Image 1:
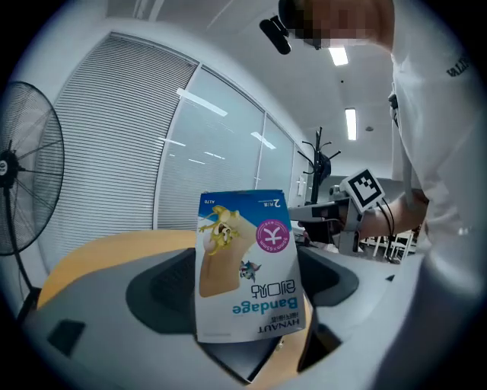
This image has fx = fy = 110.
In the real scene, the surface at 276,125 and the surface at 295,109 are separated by 0.89 m, point to point.
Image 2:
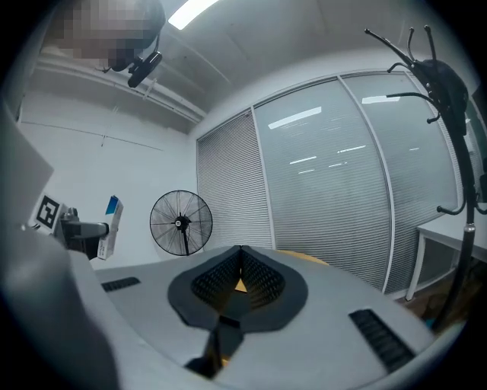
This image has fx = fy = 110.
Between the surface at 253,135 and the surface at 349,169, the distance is 1.04 m.
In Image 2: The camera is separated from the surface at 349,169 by 0.76 m.
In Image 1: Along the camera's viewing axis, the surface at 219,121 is 1.05 m out.
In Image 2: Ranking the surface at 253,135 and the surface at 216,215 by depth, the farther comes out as the surface at 216,215.
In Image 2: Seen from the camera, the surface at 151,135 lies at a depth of 1.40 m.
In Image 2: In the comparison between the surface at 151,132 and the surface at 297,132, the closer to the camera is the surface at 297,132.
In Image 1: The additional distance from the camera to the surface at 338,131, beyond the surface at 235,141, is 0.96 m.
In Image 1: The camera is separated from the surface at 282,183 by 2.06 m.
